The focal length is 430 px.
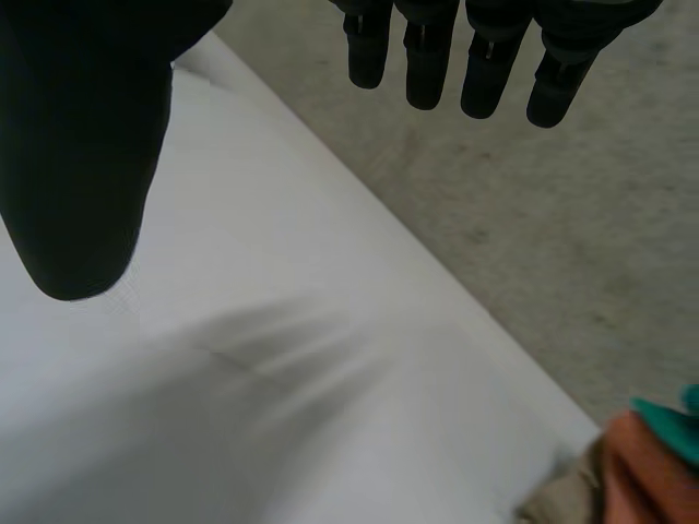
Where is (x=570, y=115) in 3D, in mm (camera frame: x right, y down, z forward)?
(313, -200, 595)

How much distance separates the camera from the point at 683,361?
553 millimetres

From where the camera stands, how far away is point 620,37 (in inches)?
22.13

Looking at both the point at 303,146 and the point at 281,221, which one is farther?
the point at 303,146

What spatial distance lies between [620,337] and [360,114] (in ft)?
1.73

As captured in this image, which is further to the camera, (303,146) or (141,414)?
(303,146)

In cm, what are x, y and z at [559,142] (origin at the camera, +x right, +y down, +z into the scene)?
(30.2, -16.4, 60.4)

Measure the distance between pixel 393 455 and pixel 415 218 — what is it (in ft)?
1.62

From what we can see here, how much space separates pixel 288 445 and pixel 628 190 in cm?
56.8

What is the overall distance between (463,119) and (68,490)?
658 millimetres

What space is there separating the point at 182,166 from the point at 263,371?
20.3 centimetres

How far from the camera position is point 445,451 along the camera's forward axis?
0.30m

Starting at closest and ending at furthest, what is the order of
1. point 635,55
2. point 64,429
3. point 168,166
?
point 64,429 < point 168,166 < point 635,55

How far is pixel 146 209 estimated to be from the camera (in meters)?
0.29

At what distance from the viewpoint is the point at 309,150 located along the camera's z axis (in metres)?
0.68

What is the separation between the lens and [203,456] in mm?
184

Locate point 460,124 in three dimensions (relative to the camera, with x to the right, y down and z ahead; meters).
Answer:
(0.178, -0.208, 0.667)

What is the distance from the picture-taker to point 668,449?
27.4 centimetres

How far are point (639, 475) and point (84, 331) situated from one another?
335mm

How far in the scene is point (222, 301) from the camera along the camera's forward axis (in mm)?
267

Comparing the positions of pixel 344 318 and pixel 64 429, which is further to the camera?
pixel 344 318

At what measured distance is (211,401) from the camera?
208 millimetres

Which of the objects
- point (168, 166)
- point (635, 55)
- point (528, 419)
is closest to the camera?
point (168, 166)
